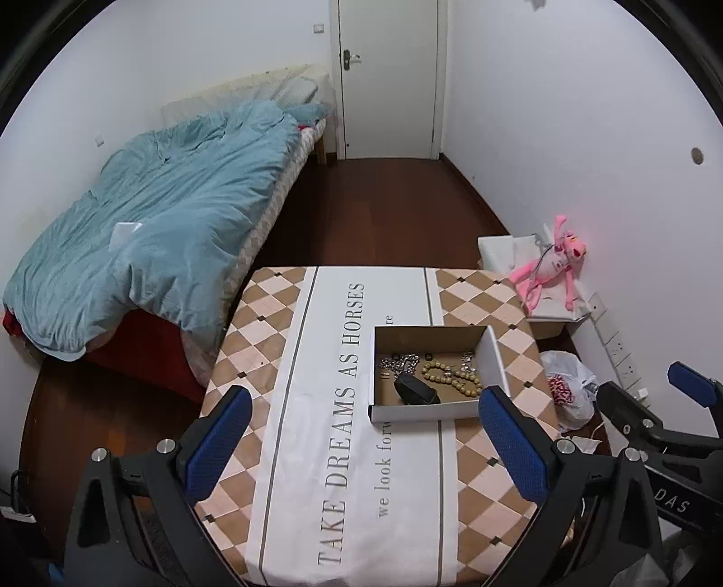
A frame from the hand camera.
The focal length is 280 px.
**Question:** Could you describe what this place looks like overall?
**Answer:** This is a bedroom with white walls, a dark reddish-brown floor and a closed white door at the far end. An unmade bed stands on the left, and a table with a patterned cover is in the foreground, holding an open box of small items. Black and blue robot grippers reach in from the bottom, and a few belongings sit along the right wall.

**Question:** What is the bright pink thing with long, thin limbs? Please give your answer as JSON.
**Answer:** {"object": "plush toy"}

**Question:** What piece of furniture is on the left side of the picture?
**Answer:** A bed

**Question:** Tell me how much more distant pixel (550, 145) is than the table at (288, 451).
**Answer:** approximately 46.6 centimetres

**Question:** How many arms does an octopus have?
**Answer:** An octopus has eight arms.

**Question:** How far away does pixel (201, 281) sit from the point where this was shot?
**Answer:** approximately 45.0 centimetres

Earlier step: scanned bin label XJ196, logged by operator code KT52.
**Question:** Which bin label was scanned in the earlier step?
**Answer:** XJ196

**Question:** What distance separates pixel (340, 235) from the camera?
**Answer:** approximately 144.1 centimetres

